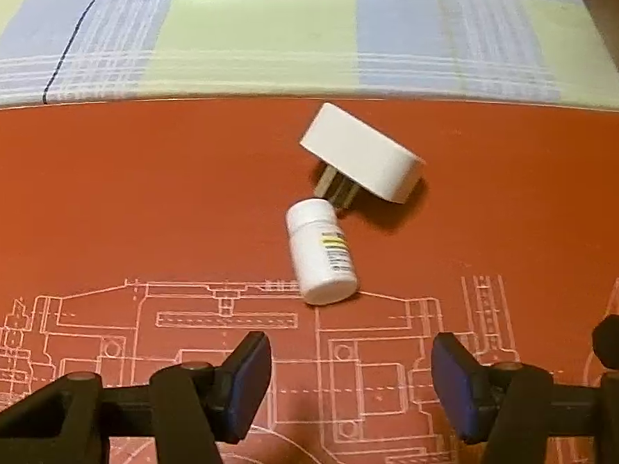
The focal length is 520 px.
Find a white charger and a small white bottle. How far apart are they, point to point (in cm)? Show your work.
White charger: at (360, 156), depth ≈ 25.1 cm
Small white bottle: at (325, 275), depth ≈ 23.4 cm
Offset across the image ≈ 5.8 cm
Depth offset = 25.1 - 23.4 = 1.7 cm
Total distance = sqrt(offset across the image^2 + depth offset^2) = sqrt(5.8^2 + 1.7^2) = 6.0 cm
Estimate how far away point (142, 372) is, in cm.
22.6
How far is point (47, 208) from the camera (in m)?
0.267
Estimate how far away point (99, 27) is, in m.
0.348
